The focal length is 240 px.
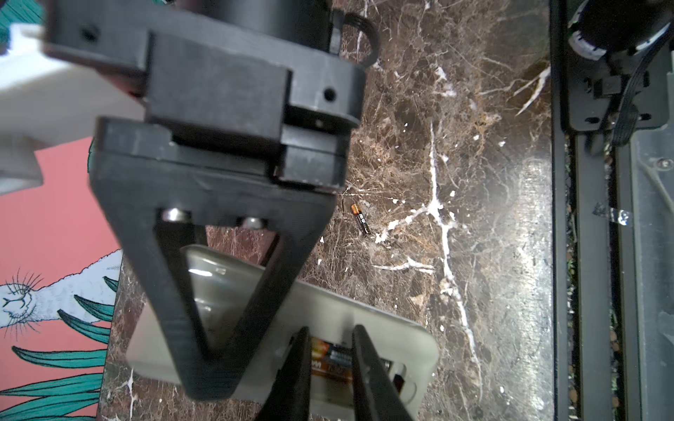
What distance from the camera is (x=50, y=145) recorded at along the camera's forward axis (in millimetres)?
92

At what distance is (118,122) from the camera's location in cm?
5.9

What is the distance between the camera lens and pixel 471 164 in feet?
0.906

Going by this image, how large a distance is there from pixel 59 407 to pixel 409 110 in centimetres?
79.0

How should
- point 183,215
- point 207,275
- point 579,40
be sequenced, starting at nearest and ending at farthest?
point 183,215 → point 207,275 → point 579,40

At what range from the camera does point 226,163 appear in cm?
6.6

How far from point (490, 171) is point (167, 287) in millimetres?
309

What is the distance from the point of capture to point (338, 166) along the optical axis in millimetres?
66

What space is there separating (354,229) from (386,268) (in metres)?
0.062

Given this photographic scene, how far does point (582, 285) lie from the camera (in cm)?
22.8

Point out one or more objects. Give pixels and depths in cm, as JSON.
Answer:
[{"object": "remote control", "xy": [329, 302], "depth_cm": 10.2}, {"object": "black rail", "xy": [562, 218], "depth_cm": 24.0}]

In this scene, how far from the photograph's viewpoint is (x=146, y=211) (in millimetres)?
64

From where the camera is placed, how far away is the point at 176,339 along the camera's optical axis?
0.076 m

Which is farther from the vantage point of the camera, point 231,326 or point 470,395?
point 470,395

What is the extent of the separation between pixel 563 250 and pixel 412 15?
0.323 meters

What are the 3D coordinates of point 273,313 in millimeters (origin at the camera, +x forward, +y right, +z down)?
(81, -19, 35)

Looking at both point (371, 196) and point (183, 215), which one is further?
point (371, 196)

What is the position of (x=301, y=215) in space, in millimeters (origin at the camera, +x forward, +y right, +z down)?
(71, -9, 4)
